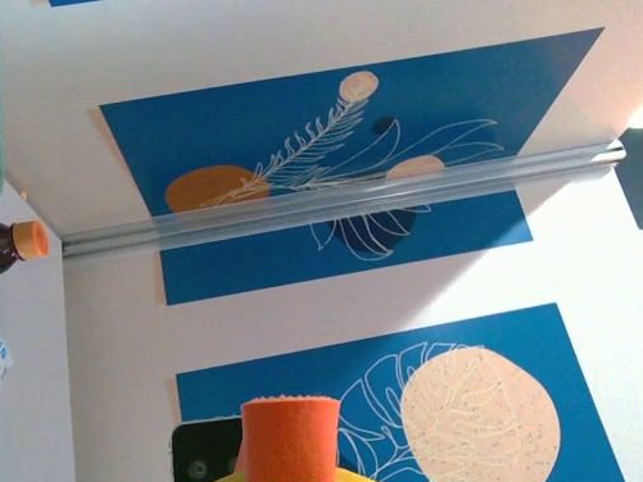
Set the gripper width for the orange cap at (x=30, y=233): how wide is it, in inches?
1.0
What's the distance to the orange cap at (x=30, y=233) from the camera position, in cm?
38.5
